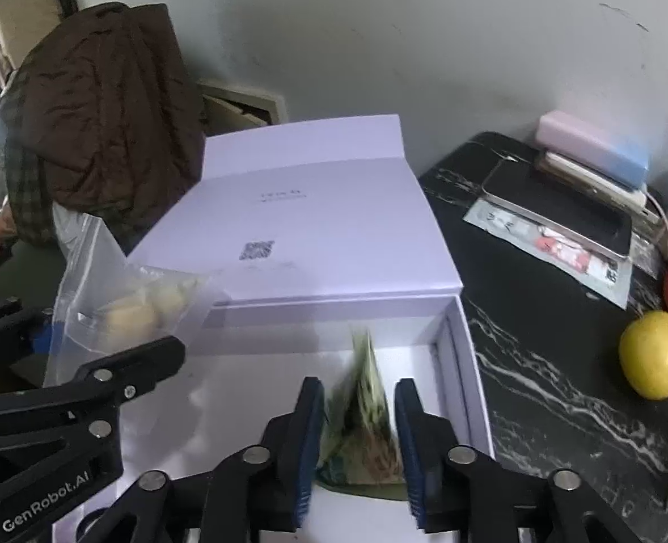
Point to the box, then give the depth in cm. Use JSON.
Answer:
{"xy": [471, 362], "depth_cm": 14.2}

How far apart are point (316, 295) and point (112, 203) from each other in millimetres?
605

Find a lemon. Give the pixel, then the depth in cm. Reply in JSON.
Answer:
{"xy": [655, 356], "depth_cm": 13.6}

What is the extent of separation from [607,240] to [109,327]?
1.107 feet

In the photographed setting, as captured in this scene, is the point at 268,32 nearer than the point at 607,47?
No

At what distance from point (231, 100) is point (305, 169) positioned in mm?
590

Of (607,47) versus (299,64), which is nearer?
(607,47)

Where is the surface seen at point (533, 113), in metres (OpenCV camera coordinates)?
(0.217, -0.182, 0.316)

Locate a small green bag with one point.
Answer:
(366, 419)

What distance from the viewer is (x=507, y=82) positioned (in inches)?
12.41

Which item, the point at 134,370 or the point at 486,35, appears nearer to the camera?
the point at 134,370

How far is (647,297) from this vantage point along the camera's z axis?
0.201 m

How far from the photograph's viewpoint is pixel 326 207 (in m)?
0.244

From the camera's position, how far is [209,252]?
0.690 ft

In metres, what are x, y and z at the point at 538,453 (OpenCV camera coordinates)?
(0.117, 0.103, 0.155)

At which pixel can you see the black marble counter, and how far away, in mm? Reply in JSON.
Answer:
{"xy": [553, 379], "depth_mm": 181}

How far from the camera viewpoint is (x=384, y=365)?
19.8 centimetres

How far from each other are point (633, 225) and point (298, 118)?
1.995 ft

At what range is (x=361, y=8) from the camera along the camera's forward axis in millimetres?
378

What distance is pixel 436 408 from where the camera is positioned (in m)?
0.176

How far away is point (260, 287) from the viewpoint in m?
0.176
